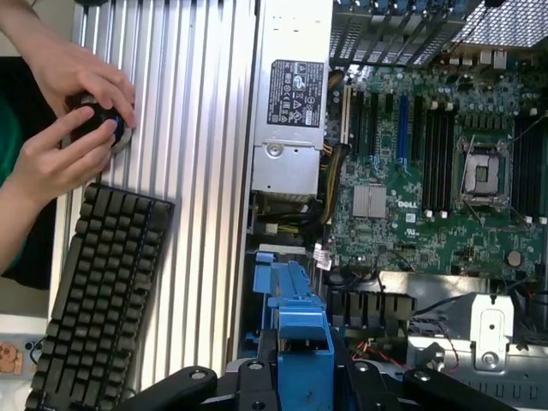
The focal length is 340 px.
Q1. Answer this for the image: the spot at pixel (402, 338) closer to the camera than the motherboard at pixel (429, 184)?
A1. yes

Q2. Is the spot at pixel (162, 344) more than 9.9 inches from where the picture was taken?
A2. yes

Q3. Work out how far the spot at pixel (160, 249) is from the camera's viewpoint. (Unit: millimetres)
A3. About 459 millimetres.

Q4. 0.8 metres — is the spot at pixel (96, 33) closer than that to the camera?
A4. yes

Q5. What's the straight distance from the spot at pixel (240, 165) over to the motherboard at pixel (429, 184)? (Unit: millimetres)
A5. It's about 264 millimetres.

